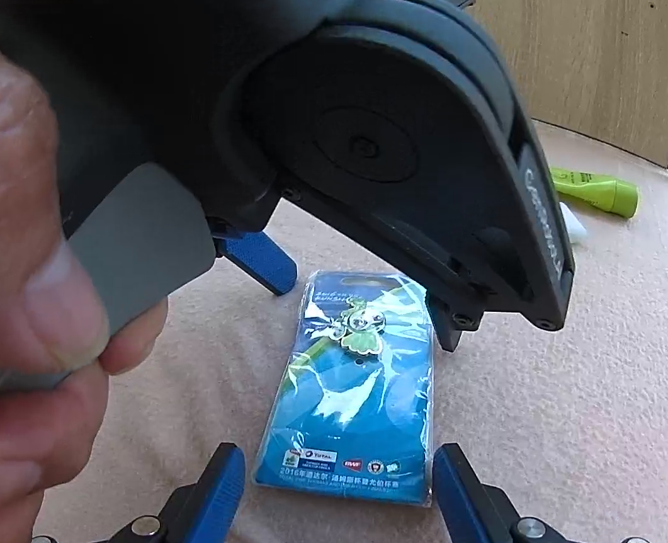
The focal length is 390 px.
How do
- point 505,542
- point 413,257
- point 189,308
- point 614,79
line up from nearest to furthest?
1. point 505,542
2. point 413,257
3. point 189,308
4. point 614,79

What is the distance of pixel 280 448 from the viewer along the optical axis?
0.385ft

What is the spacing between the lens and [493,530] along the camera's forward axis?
6.2 cm

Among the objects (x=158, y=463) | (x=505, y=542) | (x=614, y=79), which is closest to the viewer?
(x=505, y=542)

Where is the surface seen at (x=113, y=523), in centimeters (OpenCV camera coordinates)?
(-8.6, 9.0, 10.6)

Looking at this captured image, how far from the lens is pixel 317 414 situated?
125mm

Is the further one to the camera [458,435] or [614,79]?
[614,79]

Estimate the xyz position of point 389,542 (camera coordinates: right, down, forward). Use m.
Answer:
(0.018, 0.084, 0.099)

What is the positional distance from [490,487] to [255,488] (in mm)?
80

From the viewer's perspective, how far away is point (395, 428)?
119 mm

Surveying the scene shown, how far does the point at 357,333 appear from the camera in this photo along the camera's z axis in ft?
0.486

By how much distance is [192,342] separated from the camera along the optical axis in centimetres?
17.5

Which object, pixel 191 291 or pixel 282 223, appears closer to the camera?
pixel 191 291

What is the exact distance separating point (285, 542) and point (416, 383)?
0.071m

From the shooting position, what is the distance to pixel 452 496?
82 mm

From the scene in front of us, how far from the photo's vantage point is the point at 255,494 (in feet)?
0.378

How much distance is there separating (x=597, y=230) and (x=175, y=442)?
281 millimetres

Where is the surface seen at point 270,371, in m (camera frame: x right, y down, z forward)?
(-0.027, 0.042, 0.157)

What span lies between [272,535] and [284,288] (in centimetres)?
11.7

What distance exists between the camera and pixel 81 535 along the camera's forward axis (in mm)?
101

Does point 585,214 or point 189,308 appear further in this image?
point 585,214

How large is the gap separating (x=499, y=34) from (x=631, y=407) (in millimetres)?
464

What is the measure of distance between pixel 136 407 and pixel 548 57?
534 millimetres
